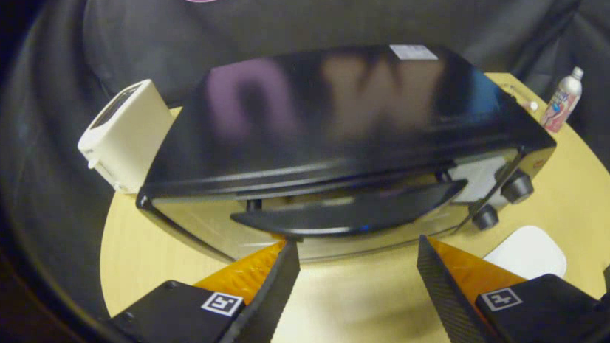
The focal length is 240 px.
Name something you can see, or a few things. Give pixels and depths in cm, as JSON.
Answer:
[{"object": "pale wooden table", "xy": [356, 325], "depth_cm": 22.2}]

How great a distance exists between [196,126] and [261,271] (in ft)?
0.463

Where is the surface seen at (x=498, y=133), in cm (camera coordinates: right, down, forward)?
(13.4, -2.9, 12.7)

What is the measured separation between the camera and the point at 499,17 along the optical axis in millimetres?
348

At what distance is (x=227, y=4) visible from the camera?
0.407 m

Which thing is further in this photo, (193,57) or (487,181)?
(193,57)

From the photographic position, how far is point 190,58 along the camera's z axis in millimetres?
528

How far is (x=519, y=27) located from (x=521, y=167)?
66.8 centimetres

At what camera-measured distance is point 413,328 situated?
0.201m

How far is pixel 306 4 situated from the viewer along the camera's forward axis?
0.409 m

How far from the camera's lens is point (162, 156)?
16.9 cm

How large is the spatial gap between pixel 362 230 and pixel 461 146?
0.281 ft

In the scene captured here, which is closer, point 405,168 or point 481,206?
point 405,168

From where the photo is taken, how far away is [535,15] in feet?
0.952

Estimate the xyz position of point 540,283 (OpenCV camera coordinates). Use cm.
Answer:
(8.6, 5.6, 4.9)

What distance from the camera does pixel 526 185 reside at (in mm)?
138

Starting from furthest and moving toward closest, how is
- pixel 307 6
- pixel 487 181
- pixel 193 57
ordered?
pixel 193 57
pixel 307 6
pixel 487 181

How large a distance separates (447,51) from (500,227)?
0.962 ft
